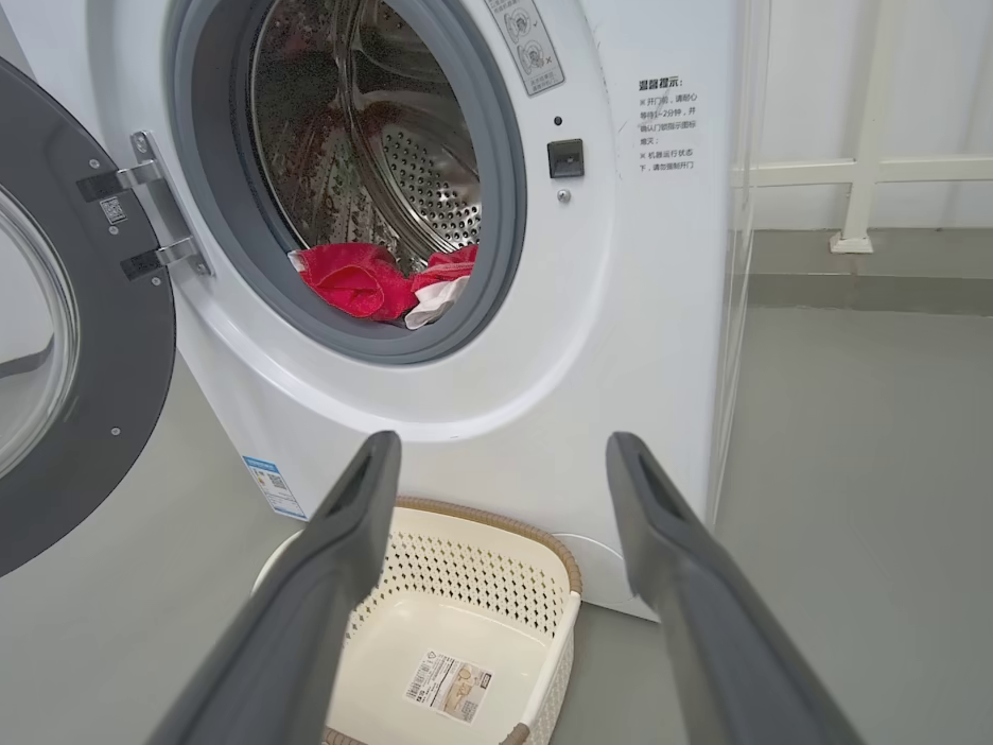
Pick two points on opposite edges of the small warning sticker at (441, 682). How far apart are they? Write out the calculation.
Real size ≈ 8.1 cm
Edge pixels: (415, 673), (484, 699)
Size in the image = √((484 - 415)² + (699 - 673)²) = 74 px
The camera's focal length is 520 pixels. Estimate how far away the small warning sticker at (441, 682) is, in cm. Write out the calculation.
Distance from the camera = focal length · real size / size in the image = 520 · 8.1 / 74 = 56.9 cm
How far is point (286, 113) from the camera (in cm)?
66.2
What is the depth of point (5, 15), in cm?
41.5
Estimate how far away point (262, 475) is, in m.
0.737
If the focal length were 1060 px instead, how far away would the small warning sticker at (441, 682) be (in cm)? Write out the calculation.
Distance from the camera = focal length · real size / size in the image = 1060 · 8.1 / 74 = 116.0 cm
